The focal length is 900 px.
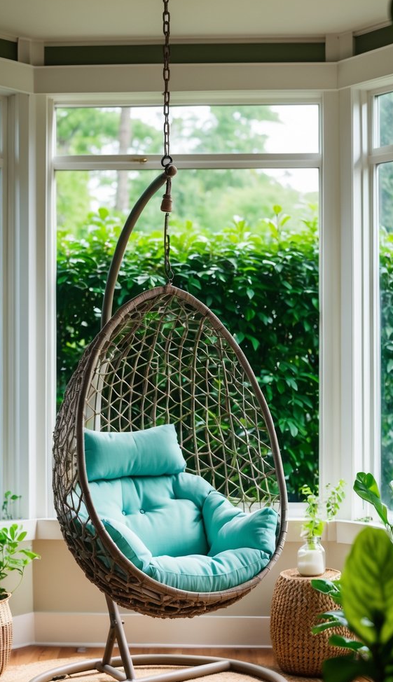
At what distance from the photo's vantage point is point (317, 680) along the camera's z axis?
11.4 feet

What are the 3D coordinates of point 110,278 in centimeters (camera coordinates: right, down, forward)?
(-33, -24, 348)

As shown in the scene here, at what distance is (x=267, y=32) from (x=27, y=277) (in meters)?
1.55

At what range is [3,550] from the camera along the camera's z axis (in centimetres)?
377

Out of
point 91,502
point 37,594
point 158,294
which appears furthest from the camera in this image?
point 37,594

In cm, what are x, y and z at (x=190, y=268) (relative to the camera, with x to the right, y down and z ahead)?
(-3, -34, 429)

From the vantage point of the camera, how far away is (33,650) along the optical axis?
3939 mm

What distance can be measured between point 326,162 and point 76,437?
1.92m

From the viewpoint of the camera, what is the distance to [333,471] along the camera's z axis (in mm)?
4119

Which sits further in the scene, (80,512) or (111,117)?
(111,117)

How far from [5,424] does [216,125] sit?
1720mm

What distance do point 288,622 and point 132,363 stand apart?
1.30m

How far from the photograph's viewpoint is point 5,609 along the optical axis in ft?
11.6

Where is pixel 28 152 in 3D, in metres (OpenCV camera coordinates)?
(-0.78, -0.87, 4.17)

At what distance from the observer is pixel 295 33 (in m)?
4.14

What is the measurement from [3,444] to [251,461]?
4.03 ft

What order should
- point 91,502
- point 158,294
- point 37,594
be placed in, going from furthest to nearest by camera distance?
point 37,594 > point 158,294 > point 91,502

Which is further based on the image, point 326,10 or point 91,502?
point 326,10

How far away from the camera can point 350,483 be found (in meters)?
4.05

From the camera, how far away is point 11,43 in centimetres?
418

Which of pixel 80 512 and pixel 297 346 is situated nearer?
pixel 80 512

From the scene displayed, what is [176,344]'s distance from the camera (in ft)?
13.3

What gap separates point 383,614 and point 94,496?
7.53 feet
